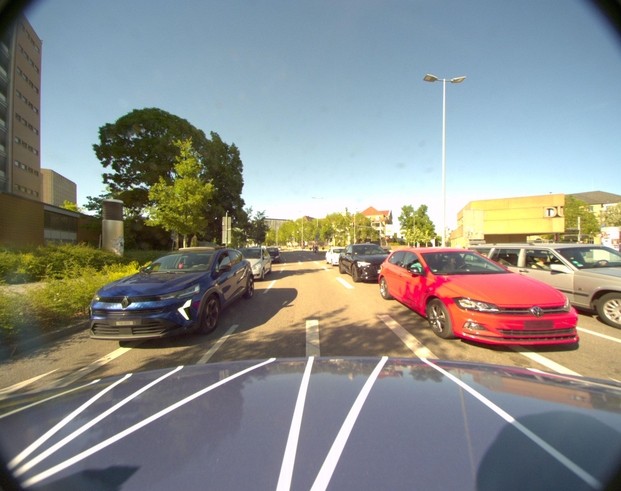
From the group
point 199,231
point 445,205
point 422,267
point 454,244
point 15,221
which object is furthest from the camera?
point 454,244

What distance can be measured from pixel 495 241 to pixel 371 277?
112ft

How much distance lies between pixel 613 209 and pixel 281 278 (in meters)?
123

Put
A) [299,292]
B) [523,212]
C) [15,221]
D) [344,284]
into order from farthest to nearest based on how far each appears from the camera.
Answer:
[523,212]
[15,221]
[344,284]
[299,292]

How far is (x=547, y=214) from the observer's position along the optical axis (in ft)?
88.9

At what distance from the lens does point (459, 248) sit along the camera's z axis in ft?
122

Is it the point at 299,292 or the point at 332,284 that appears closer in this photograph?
the point at 299,292

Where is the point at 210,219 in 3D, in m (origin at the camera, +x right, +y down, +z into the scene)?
(-12.35, -3.39, 26.51)

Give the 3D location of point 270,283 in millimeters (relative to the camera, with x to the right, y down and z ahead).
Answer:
(-1933, 1657, 10224)

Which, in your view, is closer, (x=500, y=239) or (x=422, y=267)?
(x=422, y=267)

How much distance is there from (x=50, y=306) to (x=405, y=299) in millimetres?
7231

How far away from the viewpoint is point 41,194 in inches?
1523

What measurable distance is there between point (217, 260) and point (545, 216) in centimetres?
3827

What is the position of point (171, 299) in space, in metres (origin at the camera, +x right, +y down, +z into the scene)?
(-2.16, 0.80, 3.37)

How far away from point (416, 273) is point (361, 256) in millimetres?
4820

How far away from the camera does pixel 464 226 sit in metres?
11.5

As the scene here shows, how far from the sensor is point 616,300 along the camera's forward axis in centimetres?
357

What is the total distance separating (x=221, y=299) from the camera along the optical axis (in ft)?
15.0

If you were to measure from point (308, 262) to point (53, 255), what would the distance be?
16.9 m

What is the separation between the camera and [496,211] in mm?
29109

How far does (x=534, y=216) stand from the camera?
27.4m

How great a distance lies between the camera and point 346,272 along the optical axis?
10164mm
